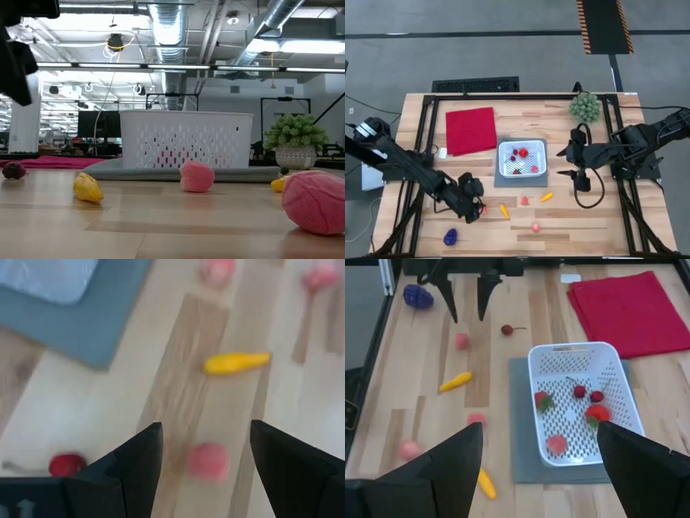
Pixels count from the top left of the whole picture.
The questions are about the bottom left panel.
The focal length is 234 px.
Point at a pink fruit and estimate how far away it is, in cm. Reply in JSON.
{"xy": [208, 461], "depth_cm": 17.4}
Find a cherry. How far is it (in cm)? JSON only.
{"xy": [65, 464], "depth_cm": 15.7}
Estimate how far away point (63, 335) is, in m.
0.181
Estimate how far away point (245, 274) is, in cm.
23.8
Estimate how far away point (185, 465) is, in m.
0.186
